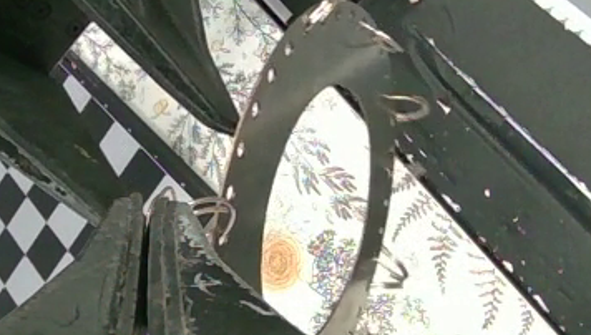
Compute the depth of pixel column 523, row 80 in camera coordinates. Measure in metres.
0.445 m or so.
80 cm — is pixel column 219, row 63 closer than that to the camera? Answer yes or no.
yes
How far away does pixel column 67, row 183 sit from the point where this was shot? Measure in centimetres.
Maybe 17.9 cm.
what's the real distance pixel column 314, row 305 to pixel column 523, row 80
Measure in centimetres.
About 19.1 cm.
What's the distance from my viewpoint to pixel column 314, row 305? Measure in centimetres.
About 48.4 cm from the camera.
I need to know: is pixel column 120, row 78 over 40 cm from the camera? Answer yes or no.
yes
